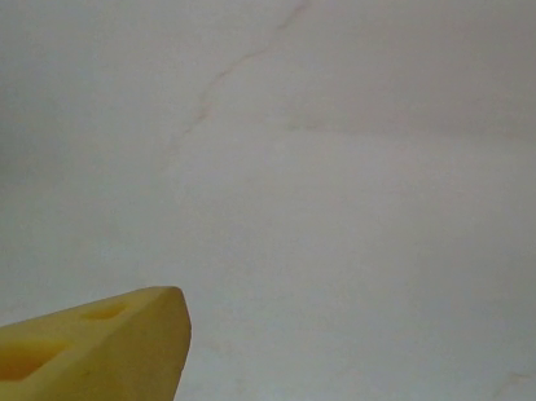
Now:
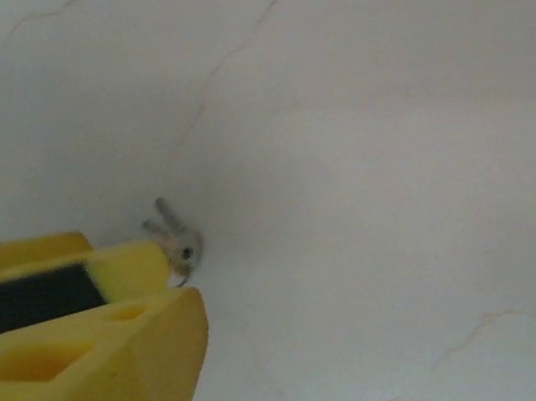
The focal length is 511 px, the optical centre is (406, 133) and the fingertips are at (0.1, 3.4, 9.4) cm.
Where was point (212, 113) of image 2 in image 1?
[216, 120]
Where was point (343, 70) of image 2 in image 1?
[372, 92]
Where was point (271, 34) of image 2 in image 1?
[293, 42]
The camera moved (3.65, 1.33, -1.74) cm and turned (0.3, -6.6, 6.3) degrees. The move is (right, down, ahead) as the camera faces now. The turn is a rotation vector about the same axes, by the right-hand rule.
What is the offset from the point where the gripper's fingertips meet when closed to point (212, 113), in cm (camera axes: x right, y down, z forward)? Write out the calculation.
Match in image 1: (216, 120)
Lens distortion: small
With the camera's turn undone = (216, 120) rotated by (-0.3, 6.6, -6.3) degrees = (280, 140)
Disparity in x = 280 - 212 = 68 px
Pixels from centre = 280 - 406 = -126 px
Depth = (focal length * move right - pixels from centre * move ahead) / disparity = (511 * 3.65 - (-126) * (-1.74)) / 68 = (1865.15 - 219.24) / 68 = 1645.91 / 68 = 24.2 cm
Right of the camera = (x - centre x) * depth / focal length = (212 - 406) * 24.2 / 511 = -9.2 cm
Down from the camera = (y - centre y) * depth / focal length = (113 - 133) * 24.2 / 511 = -0.9 cm
Offset = (right, down, depth) - fingertips = (-9.2, -0.9, 24.2) - (0.1, 3.4, 9.4) = (-9.3, -4.3, 14.8) cm
Is that point where the fingertips would close? no
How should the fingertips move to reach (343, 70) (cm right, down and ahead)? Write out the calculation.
Match in image 1: (372, 92)
Lens distortion: small
With the camera's turn undone = (372, 92) rotated by (-0.3, 6.6, -6.3) degrees = (427, 95)
Disparity in x = 427 - 343 = 84 px
Pixels from centre = 427 - 406 = 21 px
Depth = (focal length * move right - pixels from centre * move ahead) / disparity = (511 * 3.65 - 21 * (-1.74)) / 84 = (1865.15 - (-36.54)) / 84 = 1901.69 / 84 = 22.6 cm
Right of the camera = (x - centre x) * depth / focal length = (343 - 406) * 22.6 / 511 = -2.8 cm
Down from the camera = (y - centre y) * depth / focal length = (70 - 133) * 22.6 / 511 = -2.8 cm
Offset = (right, down, depth) - fingertips = (-2.8, -2.8, 22.6) - (0.1, 3.4, 9.4) = (-2.9, -6.2, 13.2) cm
Is that point where the fingertips would close? no
